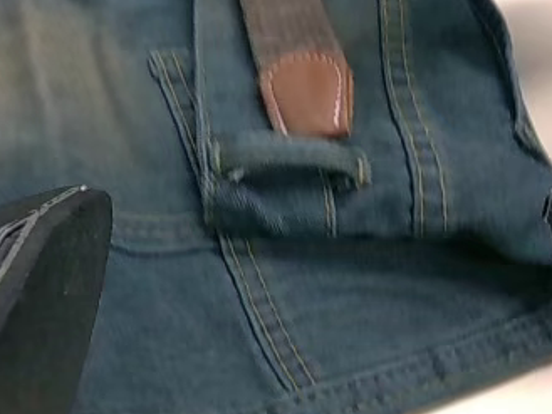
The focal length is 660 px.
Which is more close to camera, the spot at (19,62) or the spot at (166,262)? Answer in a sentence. Of the spot at (19,62) and the spot at (166,262), the camera is closer to the spot at (166,262).
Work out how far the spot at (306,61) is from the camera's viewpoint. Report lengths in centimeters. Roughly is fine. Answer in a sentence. The spot at (306,61) has a depth from the camera of 26 centimeters.
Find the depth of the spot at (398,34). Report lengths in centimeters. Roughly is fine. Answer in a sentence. The spot at (398,34) appears at a camera distance of 28 centimeters.
